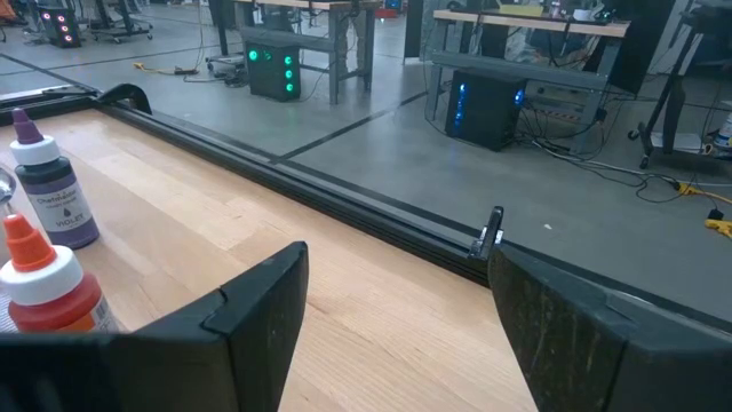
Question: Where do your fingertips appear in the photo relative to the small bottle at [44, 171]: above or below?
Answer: Below.

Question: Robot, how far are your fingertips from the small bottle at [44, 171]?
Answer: ~12.6 in.

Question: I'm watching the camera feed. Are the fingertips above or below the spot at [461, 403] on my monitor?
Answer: Above.

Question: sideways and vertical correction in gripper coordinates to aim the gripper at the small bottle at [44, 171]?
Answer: 10.4 in to the left, then 0.8 in down.

